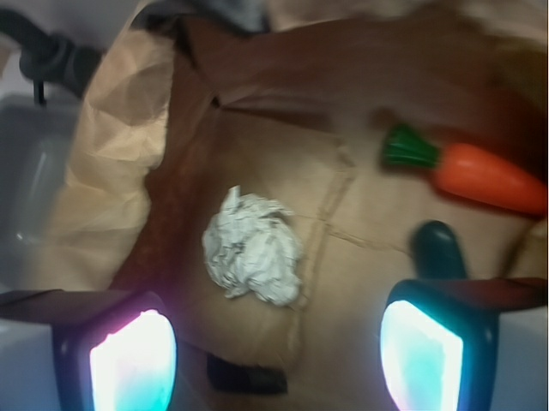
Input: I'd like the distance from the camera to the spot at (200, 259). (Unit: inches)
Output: 7.1 in
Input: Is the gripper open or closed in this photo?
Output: The gripper is open.
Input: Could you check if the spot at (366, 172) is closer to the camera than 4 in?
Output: no
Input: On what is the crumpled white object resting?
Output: On brown paper
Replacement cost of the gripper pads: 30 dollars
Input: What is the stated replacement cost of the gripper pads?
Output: The stated replacement cost of the gripper pads is 30 dollars.
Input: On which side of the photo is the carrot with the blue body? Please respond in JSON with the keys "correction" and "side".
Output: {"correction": "The body of the carrot is orange-red, not blue.", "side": "right"}
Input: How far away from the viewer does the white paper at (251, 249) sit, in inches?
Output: 5.5 in
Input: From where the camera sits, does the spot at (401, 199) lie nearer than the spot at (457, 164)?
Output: no
